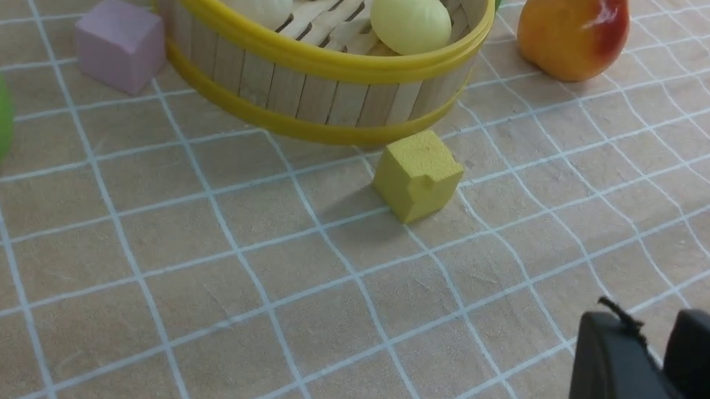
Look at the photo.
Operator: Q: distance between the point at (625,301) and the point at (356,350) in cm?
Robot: 16.9
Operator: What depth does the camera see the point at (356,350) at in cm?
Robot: 31.8
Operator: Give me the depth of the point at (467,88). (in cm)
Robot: 46.6
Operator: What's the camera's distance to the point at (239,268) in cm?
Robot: 33.1
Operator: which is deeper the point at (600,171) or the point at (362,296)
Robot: point at (600,171)
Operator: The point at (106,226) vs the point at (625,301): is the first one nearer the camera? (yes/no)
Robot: yes
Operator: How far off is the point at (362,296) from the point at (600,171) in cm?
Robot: 20.9
